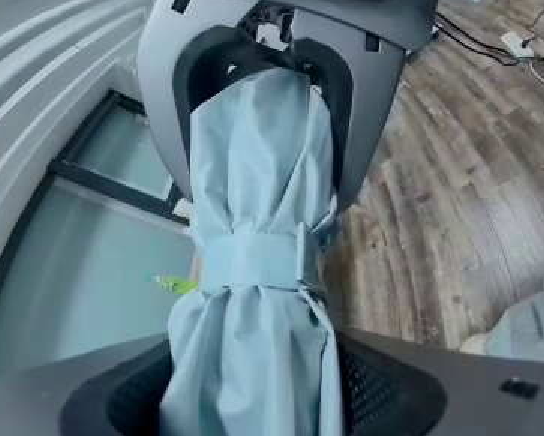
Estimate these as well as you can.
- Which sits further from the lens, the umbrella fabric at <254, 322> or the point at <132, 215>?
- the point at <132, 215>
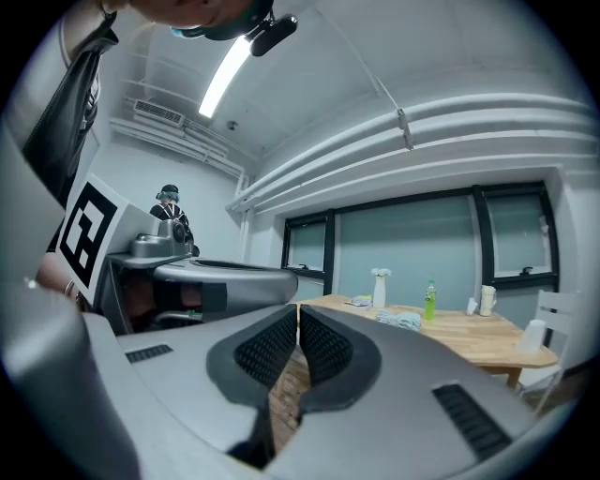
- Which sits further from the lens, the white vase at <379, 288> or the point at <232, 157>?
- the point at <232, 157>
